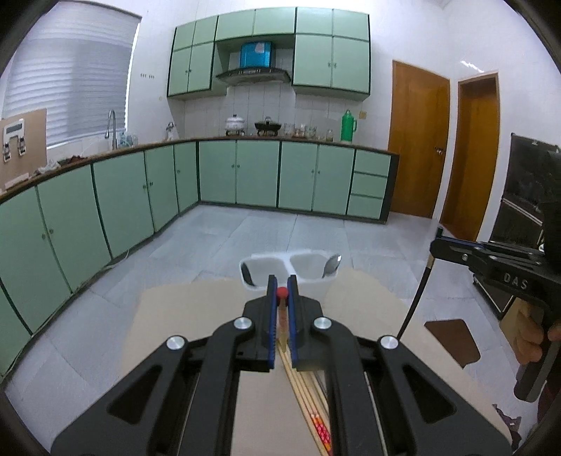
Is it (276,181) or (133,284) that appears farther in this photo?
(276,181)

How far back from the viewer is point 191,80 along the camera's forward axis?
1893 mm

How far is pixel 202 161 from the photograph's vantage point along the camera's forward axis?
86.47 inches

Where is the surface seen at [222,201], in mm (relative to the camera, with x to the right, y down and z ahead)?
(-681, -325, 2366)

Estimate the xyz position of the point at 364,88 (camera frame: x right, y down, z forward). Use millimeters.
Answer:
(816, -1397, 1687)

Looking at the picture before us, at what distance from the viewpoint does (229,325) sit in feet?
0.244

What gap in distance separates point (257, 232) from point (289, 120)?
146.5 centimetres

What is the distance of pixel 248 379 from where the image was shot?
26.0 cm

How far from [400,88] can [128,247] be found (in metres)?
3.257

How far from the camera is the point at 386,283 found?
1.264m

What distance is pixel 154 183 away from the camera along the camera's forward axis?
1.520m

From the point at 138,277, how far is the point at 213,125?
2.190 m

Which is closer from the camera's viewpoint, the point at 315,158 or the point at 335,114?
the point at 315,158

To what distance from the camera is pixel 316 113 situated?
90.03 inches

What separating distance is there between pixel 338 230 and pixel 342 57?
1.771 m

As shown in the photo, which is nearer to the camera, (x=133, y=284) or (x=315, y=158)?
(x=133, y=284)

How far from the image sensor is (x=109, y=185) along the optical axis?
1060mm

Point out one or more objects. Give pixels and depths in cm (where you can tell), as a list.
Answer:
- tan table [196,315]: 36.2 cm
- white two-compartment utensil holder [308,277]
- metal spoon [332,266]: 34.1 cm
